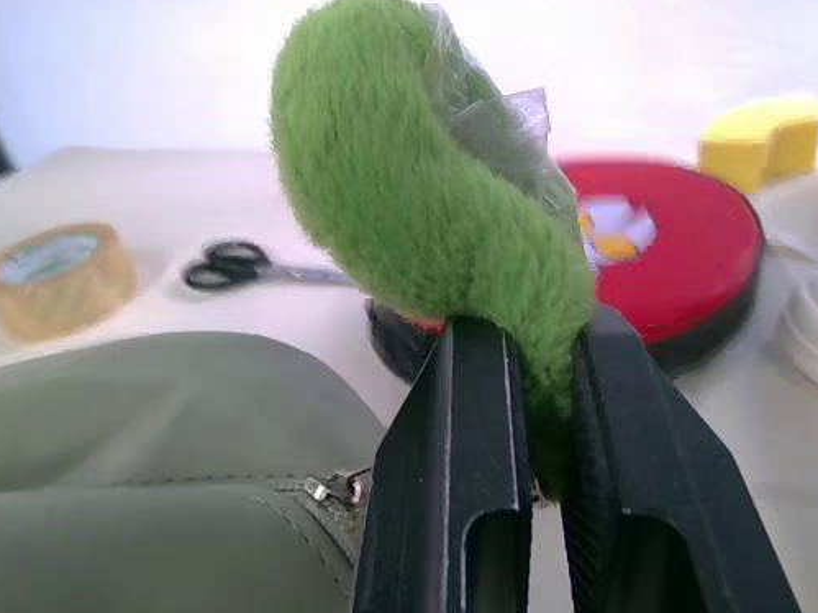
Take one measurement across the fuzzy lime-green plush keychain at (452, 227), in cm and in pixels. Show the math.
Actual size ≈ 5.8 cm
Opposite edges: (299, 21), (571, 388)
Size in the image = √((571 - 299)² + (388 - 21)²) = 457 px
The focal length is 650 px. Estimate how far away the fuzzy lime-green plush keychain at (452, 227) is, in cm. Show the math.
Depth = focal length × actual size / size in the image = 650 × 5.8 / 457 = 8.2 cm
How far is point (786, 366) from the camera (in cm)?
31.5
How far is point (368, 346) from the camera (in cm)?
38.8
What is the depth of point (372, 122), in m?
0.078
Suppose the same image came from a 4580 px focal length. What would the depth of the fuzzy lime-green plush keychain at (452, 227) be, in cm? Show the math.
Depth = focal length × actual size / size in the image = 4580 × 5.8 / 457 = 58.1 cm
